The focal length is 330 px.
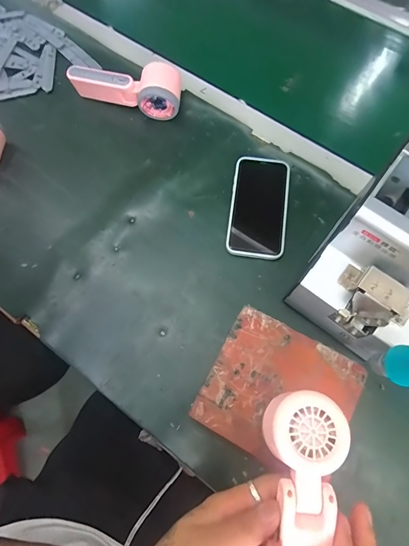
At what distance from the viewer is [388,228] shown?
28.0cm

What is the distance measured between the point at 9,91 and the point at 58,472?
59.0cm

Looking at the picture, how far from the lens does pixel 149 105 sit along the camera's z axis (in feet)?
1.567

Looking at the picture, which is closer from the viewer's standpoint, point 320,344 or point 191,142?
point 320,344

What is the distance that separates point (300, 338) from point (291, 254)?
0.115 metres

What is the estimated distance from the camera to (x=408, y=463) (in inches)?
13.68

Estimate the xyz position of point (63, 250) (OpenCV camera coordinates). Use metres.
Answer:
(-0.186, -0.030, 0.429)

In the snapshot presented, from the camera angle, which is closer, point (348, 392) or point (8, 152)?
point (348, 392)

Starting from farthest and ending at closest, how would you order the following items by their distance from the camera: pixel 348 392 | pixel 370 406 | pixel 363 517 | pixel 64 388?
pixel 64 388 → pixel 370 406 → pixel 348 392 → pixel 363 517

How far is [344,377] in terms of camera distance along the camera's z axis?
337 millimetres

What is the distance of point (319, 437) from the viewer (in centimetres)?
24.3

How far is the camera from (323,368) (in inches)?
13.40

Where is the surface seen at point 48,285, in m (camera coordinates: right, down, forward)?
(-0.197, 0.016, 0.413)

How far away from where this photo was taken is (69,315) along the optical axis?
400 mm

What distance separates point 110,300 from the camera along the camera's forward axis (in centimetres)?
40.9

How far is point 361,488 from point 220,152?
1.462ft

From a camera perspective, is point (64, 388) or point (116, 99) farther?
point (64, 388)

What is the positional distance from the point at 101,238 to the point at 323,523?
378mm

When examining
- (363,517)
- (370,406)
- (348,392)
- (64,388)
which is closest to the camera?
(363,517)

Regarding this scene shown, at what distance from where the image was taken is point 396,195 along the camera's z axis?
0.359 meters

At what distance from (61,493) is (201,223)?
0.441 metres

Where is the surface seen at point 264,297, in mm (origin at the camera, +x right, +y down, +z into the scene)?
(76, 31, 407)

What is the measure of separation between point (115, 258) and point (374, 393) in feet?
1.157
